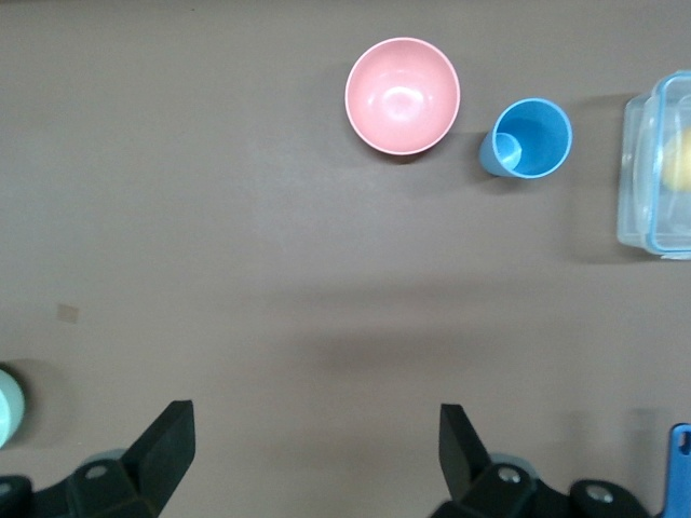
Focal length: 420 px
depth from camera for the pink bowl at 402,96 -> 52.7 centimeters.
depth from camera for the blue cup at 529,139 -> 50.8 centimeters.
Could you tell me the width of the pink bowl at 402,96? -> 13.6 centimeters.
